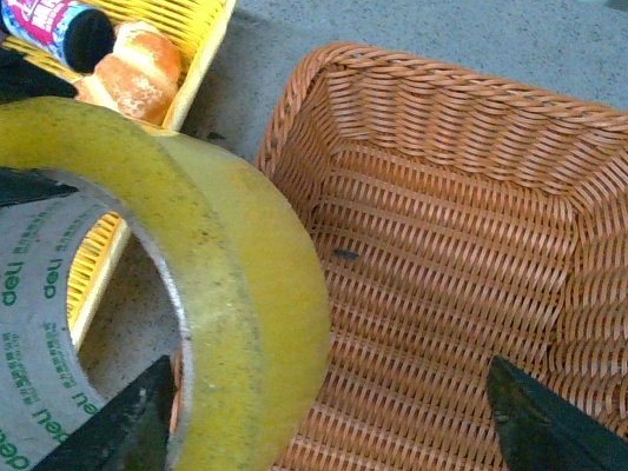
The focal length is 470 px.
Quick one: in the image, is the tape at (229, 247) right of the brown basket at (480, 214) or left of it?
1. right
2. left
=> 2. left
Sideways direction to move the gripper toward the yellow tray-like basket at (190, 8)?
1. right
2. left
=> 2. left
To reach the tape at (229, 247), does the gripper need to move down or up in the image?
1. down
2. up
=> 2. up
Relative to the camera, is the tape at (229, 247) closer or farther than the yellow tray-like basket at (190, 8)?
1. farther
2. closer
=> 2. closer
When the tape at (229, 247) is the comparison point, does the brown basket at (480, 214) sit farther from the camera or closer to it?
1. farther
2. closer
=> 1. farther
In this photo, which way must the yellow tray-like basket at (190, 8) travel vertically to reach the tape at (229, 247): up or down?
1. up
2. down
=> 2. down
